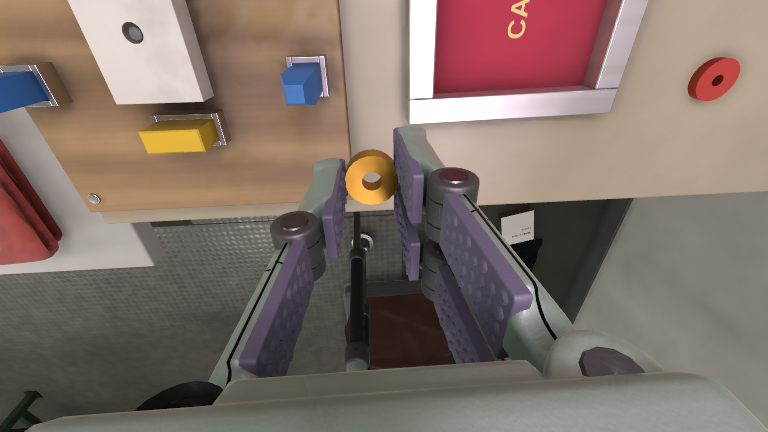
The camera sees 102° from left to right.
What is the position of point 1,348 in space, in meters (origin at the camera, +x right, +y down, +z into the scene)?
(-2.018, 0.699, 1.649)

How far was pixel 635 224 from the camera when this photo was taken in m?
1.25

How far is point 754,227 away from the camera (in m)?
0.86

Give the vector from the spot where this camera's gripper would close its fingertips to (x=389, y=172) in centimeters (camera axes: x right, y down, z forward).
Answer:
(0.8, -1.0, 0.8)

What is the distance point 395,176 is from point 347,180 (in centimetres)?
2.1

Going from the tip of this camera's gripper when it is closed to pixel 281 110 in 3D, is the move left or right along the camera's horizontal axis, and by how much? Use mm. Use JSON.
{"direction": "left", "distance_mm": 75}

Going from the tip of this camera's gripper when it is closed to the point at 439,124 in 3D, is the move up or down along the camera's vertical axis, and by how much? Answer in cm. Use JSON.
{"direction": "up", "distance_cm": 7.2}

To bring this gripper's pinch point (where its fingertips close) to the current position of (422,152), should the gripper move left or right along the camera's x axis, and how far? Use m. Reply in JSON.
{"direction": "right", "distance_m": 0.019}

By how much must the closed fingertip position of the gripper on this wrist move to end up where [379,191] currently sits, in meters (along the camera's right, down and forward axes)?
(0.003, -0.002, 0.013)

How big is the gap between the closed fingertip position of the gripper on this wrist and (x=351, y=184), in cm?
1.4

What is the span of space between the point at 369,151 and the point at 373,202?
23mm

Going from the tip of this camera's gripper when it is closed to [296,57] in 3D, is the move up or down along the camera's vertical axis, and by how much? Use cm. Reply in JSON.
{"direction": "up", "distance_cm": 9.9}

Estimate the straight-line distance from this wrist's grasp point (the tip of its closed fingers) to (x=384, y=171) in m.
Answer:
0.01

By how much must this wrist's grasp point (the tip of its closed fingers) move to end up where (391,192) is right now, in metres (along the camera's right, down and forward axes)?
(0.009, -0.002, 0.013)

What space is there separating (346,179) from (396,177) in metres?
0.02

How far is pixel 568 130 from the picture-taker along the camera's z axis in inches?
11.36

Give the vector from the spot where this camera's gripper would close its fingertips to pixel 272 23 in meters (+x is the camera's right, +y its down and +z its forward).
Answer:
(-0.071, -0.123, 0.084)

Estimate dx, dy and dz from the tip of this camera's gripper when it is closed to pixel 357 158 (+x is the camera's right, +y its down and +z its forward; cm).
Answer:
(-0.6, -1.6, 0.5)

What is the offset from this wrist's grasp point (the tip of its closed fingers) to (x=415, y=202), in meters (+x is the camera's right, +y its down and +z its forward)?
(0.015, 0.005, -0.031)

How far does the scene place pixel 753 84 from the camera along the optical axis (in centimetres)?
27.6
